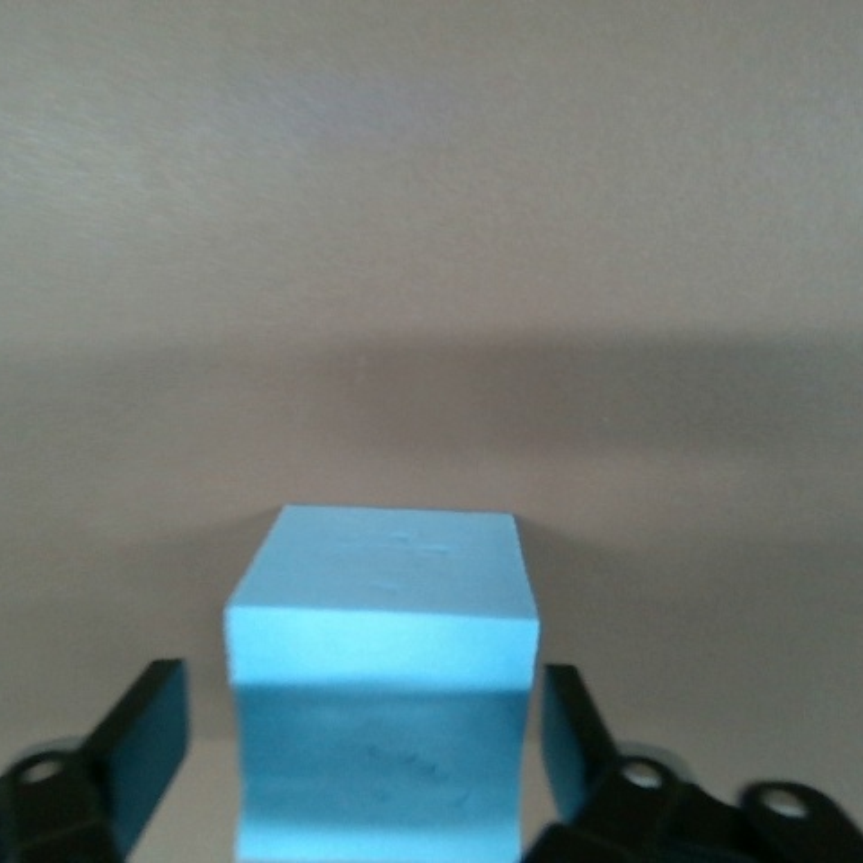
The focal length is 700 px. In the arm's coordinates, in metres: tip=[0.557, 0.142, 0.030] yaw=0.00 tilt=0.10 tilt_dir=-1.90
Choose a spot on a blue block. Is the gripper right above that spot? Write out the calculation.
Blue block: at (378, 621)
Going straight down, the gripper lands at: (370, 687)
Offset right in the image ~ 0.004 m
Offset up in the image ~ 0.029 m
Image right, in the arm's axes = (cos(yaw), sin(yaw)) = (cos(0.00), sin(0.00)) = (1.000, 0.000)
Image up, in the arm's axes = (-sin(yaw), cos(yaw)) = (0.000, 1.000)
Move = offset right * image right + offset up * image up = 0.004 * (1.000, 0.000) + 0.029 * (0.000, 1.000) = (0.004, 0.029) m
New position = tip + move = (0.557, 0.142) + (0.004, 0.029) = (0.561, 0.171) m
Distance to move = sqrt(0.004**2 + 0.029**2) = 0.029 m
Lined up (within 0.02 m)? 0.029 >= 0.02, so no
